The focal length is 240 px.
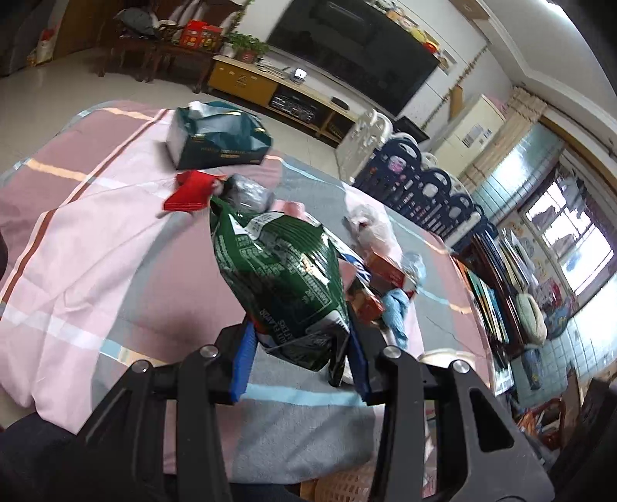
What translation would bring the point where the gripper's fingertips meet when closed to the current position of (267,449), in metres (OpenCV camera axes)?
(-0.025, 0.132, 0.012)

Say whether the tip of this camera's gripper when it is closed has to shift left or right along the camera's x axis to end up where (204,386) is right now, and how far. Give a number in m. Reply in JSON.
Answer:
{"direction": "left", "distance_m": 0.028}

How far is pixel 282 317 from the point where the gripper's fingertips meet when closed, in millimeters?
40

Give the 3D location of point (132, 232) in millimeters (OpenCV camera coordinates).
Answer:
(-175, -17, 206)

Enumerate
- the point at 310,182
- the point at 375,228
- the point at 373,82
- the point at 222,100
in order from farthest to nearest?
1. the point at 373,82
2. the point at 222,100
3. the point at 310,182
4. the point at 375,228

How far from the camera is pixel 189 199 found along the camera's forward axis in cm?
24.1

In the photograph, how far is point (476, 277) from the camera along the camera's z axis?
599mm

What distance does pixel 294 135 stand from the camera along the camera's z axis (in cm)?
198.3

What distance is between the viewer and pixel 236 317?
0.705 ft

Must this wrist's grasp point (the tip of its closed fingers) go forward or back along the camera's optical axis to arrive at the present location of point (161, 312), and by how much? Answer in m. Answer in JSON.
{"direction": "forward", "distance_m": 0.048}

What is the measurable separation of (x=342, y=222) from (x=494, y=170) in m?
3.025

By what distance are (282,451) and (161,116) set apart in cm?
55.1

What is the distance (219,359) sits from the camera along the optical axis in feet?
0.240

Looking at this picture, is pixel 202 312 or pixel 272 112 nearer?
pixel 202 312

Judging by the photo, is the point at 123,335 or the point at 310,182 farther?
the point at 310,182

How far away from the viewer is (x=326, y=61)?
185.6 centimetres

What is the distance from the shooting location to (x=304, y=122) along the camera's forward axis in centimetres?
206.6

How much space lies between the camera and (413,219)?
70.46 inches

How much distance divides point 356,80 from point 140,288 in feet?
8.832

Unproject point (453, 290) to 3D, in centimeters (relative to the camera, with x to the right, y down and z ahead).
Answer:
(39.8, 10.8, 50.6)

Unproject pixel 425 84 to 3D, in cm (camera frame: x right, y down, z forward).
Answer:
(146.1, -188.3, 194.2)

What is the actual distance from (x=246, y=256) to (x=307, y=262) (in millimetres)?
24

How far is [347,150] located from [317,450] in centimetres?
207.5

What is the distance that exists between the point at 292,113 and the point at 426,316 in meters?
2.162

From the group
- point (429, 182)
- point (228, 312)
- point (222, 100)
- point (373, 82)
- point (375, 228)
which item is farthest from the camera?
point (373, 82)

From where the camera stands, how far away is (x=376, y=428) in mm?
195

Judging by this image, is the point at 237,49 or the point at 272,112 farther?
the point at 272,112
